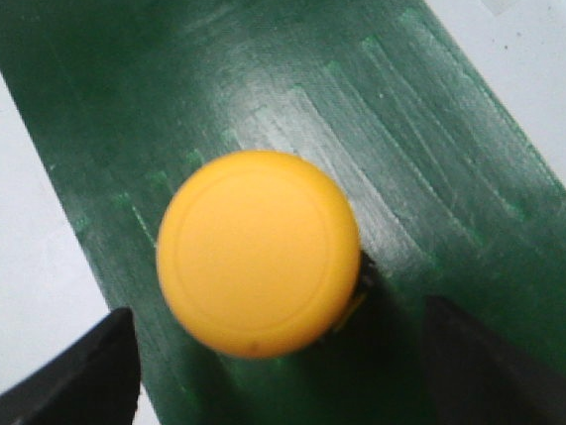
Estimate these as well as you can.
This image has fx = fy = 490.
Looking through the camera, the point at (300, 112) is about 7 inches away.
The point at (471, 199) has a depth from the camera of 6 inches.
The point at (425, 130) appears at a camera distance of 6 inches.
